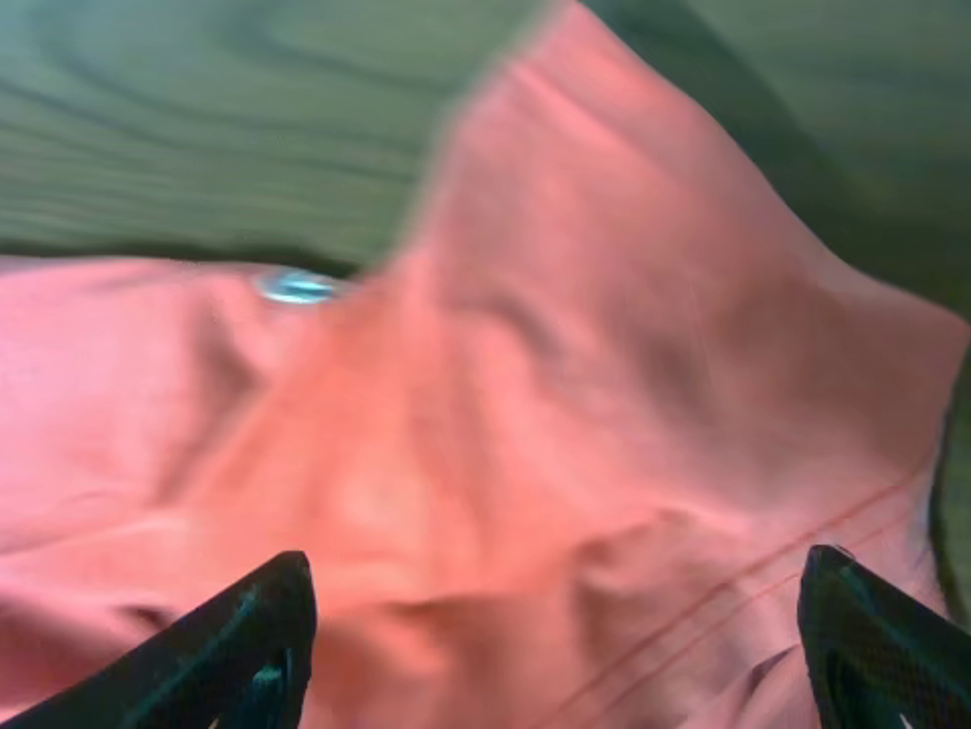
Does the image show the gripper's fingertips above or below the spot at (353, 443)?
below
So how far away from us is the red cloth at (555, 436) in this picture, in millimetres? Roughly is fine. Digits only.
163
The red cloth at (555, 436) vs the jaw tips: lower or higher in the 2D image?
higher
